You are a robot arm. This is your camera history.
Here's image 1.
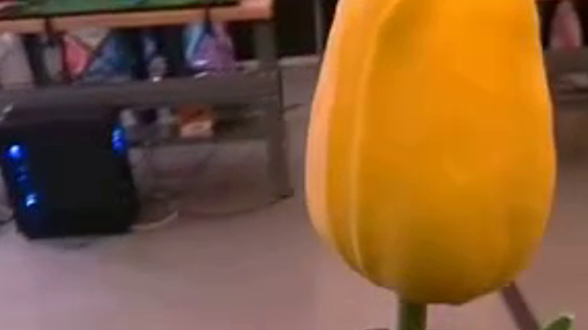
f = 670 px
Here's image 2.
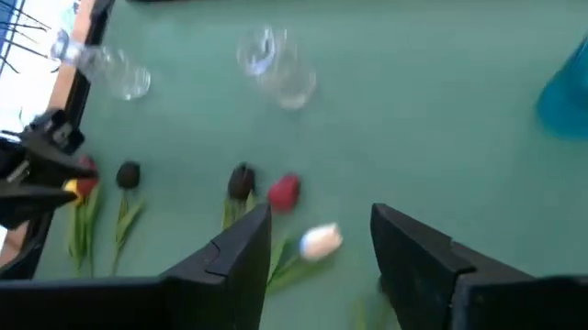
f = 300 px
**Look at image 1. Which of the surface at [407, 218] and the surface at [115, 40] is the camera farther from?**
the surface at [115, 40]

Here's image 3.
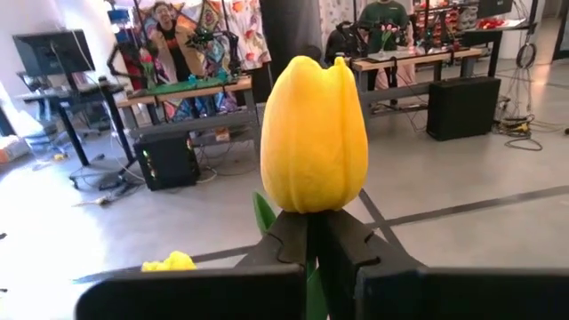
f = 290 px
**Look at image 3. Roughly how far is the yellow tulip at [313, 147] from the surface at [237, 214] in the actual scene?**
2.34 m

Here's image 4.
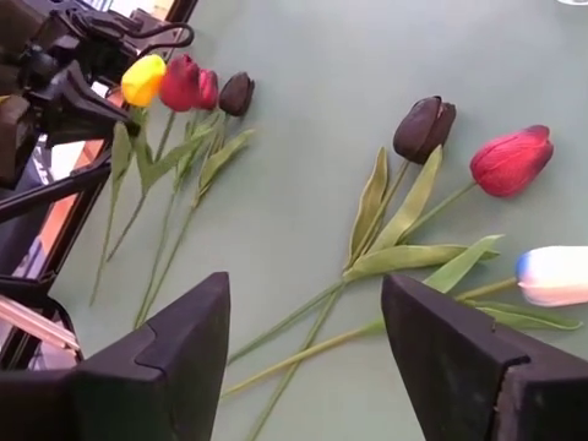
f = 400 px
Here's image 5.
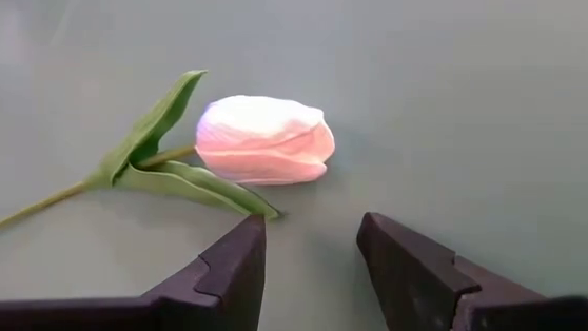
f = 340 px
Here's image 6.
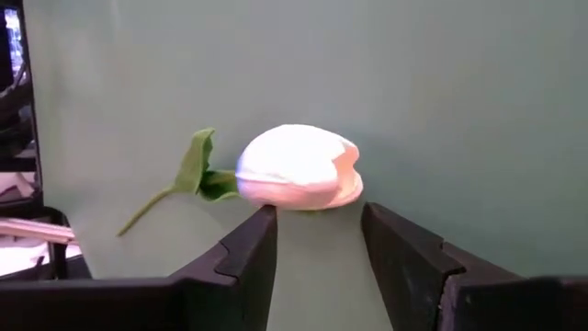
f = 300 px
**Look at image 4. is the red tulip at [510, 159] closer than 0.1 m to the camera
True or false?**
false

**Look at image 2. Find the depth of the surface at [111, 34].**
0.60 m

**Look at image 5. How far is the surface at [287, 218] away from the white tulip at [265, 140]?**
0.04 m

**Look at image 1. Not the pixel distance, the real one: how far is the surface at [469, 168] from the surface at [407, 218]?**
0.01 m

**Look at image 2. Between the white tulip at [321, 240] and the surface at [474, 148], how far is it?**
0.18 m

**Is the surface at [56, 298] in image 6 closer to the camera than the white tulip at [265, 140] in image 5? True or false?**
true

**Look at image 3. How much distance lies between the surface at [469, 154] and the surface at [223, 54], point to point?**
2.68 m

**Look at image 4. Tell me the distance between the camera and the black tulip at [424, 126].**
0.27 m

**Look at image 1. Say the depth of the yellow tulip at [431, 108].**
0.08 m

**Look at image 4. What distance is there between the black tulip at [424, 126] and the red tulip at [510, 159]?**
0.06 m

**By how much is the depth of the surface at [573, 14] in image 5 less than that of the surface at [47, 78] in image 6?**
0.35 m

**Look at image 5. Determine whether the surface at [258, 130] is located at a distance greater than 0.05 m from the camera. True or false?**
true

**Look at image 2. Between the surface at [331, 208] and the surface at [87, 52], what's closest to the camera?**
the surface at [331, 208]

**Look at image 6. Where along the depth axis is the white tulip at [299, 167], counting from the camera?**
0.10 m

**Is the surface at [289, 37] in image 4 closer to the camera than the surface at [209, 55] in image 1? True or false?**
true

